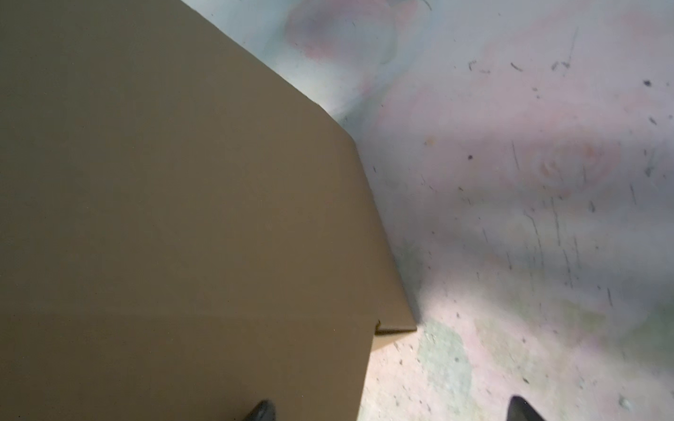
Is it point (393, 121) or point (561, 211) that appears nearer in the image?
point (561, 211)

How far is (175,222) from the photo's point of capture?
0.096m

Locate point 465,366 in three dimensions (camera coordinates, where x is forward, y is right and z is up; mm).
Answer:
(172, 75, -85)

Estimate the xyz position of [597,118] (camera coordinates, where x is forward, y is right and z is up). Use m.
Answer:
(0.160, 0.144, 0.048)

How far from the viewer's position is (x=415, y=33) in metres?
0.256

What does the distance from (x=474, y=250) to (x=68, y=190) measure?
17.8 cm

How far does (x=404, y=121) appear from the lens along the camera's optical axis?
0.791 feet

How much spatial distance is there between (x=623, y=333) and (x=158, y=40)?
8.81 inches

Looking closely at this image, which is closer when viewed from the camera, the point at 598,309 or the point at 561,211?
the point at 598,309

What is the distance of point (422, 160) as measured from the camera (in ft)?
0.735

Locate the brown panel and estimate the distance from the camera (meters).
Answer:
(120, 182), 0.090 meters

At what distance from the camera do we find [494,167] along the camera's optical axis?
190 millimetres

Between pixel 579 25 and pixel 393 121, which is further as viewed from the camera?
pixel 393 121

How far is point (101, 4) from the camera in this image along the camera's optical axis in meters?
0.112

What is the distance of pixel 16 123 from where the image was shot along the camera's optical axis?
7.9cm

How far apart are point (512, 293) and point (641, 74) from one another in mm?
129

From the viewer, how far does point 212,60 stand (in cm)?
14.5

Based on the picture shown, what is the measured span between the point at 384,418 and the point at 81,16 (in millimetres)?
221
